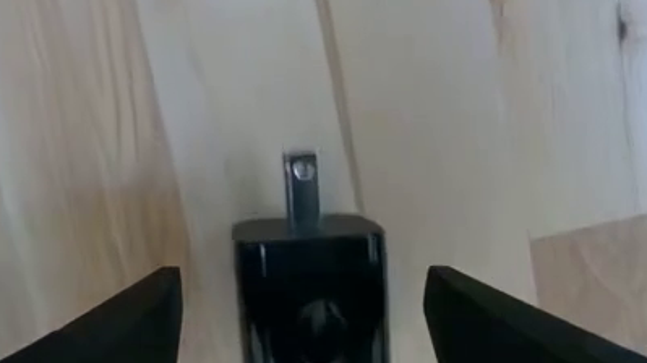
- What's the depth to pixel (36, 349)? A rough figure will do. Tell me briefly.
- Around 65 mm.
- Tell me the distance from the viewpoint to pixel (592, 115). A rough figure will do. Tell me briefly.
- It's about 149 mm away.
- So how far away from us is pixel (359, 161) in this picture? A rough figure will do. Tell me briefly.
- It's about 139 mm away.
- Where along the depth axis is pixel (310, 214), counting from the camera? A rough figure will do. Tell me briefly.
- Approximately 117 mm.
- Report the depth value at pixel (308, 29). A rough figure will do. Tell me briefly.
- Looks like 135 mm.
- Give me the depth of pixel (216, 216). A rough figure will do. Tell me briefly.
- Roughly 133 mm from the viewpoint.
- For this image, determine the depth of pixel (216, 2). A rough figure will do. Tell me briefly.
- Pixel (216, 2) sits about 130 mm away.
